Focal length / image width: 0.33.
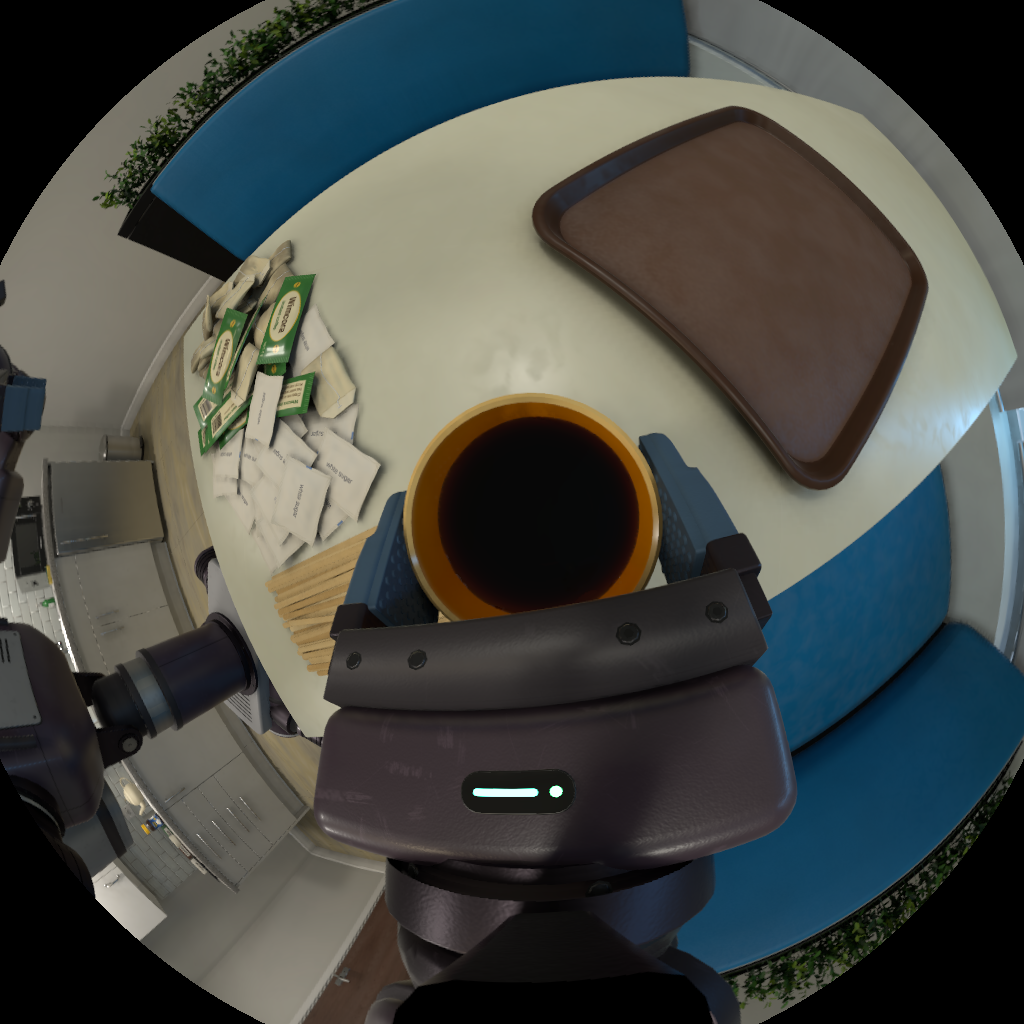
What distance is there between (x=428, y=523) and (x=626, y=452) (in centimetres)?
7.7

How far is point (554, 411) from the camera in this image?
0.117 metres

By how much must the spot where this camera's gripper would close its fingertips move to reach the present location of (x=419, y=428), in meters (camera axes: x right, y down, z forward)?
(-0.075, -0.057, 0.109)

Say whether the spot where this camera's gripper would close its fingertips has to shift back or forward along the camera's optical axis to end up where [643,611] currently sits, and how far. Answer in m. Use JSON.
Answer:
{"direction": "back", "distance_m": 0.071}

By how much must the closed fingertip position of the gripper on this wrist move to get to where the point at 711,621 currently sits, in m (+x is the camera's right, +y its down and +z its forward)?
(0.030, 0.025, -0.077)

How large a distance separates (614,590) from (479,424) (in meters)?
0.080

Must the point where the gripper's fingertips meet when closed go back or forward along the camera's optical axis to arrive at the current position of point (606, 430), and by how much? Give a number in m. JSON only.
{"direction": "back", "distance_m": 0.028}

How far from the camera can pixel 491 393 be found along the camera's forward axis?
0.749 feet

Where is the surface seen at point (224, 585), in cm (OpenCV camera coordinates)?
(-57.2, 14.6, 50.2)

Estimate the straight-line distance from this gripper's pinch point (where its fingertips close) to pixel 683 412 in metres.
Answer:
0.147

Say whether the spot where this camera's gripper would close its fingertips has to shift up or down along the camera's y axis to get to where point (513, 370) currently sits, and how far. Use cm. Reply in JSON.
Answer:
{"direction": "up", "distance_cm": 9.4}

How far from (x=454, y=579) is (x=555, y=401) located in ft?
0.260

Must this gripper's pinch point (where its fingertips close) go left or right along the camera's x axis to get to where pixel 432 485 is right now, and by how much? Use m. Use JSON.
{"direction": "left", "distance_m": 0.038}

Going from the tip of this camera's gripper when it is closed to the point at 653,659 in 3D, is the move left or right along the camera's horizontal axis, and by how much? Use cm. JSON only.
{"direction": "right", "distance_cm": 1.8}

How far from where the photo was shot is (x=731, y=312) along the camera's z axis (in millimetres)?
188

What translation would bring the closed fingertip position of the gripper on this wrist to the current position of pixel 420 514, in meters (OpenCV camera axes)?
(-0.041, 0.006, -0.010)

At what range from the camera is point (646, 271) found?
0.197 m

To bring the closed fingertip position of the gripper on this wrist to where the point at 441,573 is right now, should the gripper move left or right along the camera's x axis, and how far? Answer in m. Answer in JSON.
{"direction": "left", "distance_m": 0.034}

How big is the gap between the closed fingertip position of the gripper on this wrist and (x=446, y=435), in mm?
42

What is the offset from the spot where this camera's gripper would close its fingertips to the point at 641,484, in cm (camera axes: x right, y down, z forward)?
(3.7, -0.5, -2.0)
